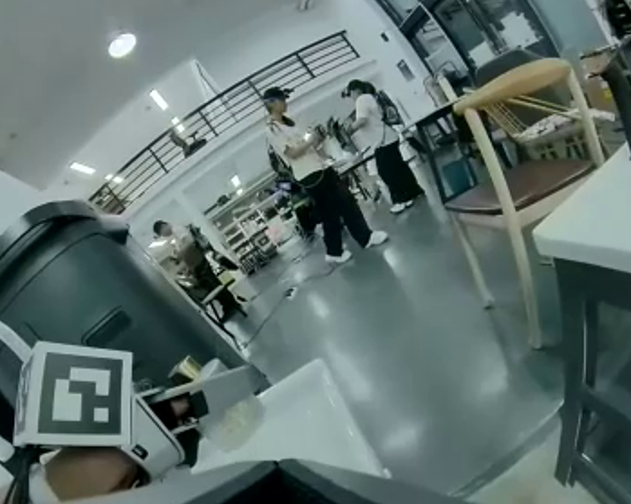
What's the range from the camera to the spot at (x=75, y=418)?
[A] 2.3in [B] 4.1in
[B] 4.1in

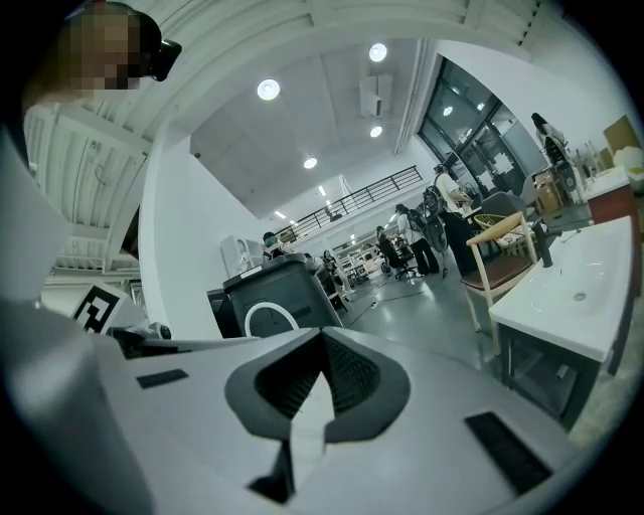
What's the range from the camera to the spot at (x=273, y=202)?
[A] 424.8in [B] 257.4in
[B] 257.4in

